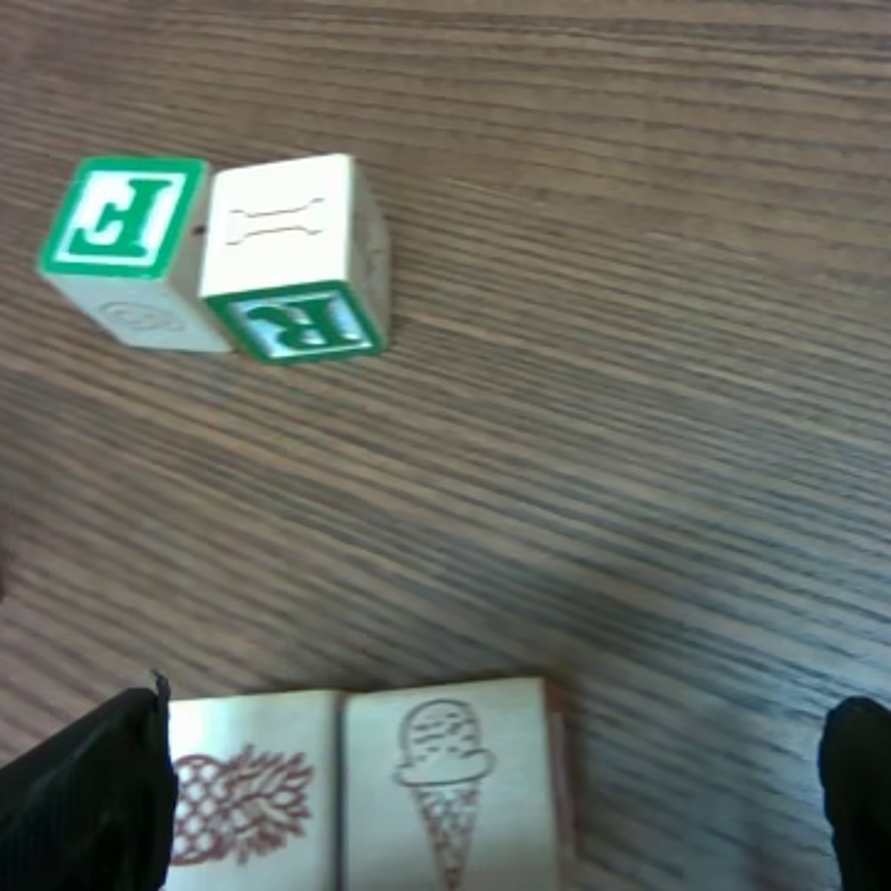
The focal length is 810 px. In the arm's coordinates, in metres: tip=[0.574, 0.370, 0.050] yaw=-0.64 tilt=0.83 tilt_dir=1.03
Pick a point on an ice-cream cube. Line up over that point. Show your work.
Ice-cream cube: pixel (454, 770)
Spot straight below the gripper: (534, 743)
Offset right in the picture ≈ -0.011 m
Offset up in the picture ≈ -0.003 m
Picture right, in the arm's axes = (cos(yaw), sin(yaw)) = (cos(-0.64), sin(-0.64)) = (0.802, -0.597)
Picture up, in the arm's axes = (-sin(yaw), cos(yaw)) = (0.597, 0.802)
Move = offset right · picture right + offset up · picture up = -0.011 · (0.802, -0.597) + (-0.003) · (0.597, 0.802) = (-0.011, 0.004) m
Target = tip + move = (0.574, 0.370) + (-0.011, 0.004) = (0.563, 0.374) m
Distance to move = √((-0.011)² + 0.004²) = 0.012 m
Already lined up (within 0.02 m)? 0.012 < 0.02, so yes
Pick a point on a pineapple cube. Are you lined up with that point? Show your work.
Pineapple cube: pixel (251, 798)
Spot straight below the gripper: (534, 743)
Offset right in the picture ≈ -0.042 m
Offset up in the picture ≈ -0.007 m
Picture right, in the arm's axes = (cos(yaw), sin(yaw)) = (cos(-0.64), sin(-0.64)) = (0.802, -0.597)
Picture up, in the arm's axes = (-sin(yaw), cos(yaw)) = (0.597, 0.802)
Move = offset right · picture right + offset up · picture up = -0.042 · (0.802, -0.597) + (-0.007) · (0.597, 0.802) = (-0.038, 0.019) m
Target = tip + move = (0.574, 0.370) + (-0.038, 0.019) = (0.536, 0.389) m
Distance to move = √((-0.038)² + 0.019²) = 0.042 m
Lined up (within 0.02 m)? 0.042 ≥ 0.02, so no
